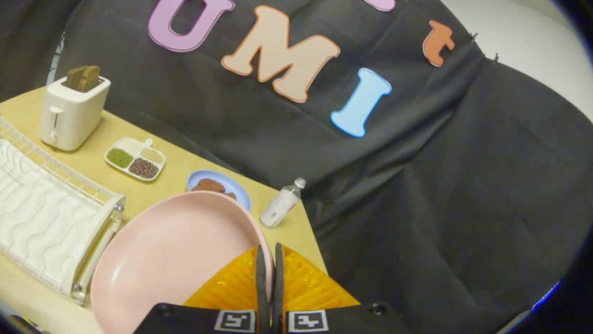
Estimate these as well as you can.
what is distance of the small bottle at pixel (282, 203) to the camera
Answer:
64.5 centimeters, roughly.
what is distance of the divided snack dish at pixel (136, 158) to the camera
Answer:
54.9 centimeters, roughly.
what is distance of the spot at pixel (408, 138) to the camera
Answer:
97.1 centimeters, roughly.
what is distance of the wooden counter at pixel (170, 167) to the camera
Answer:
63.4 centimeters, roughly.
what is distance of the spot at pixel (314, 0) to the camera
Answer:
61.8 centimeters, roughly.
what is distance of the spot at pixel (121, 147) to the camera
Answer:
53.9 centimeters, roughly.
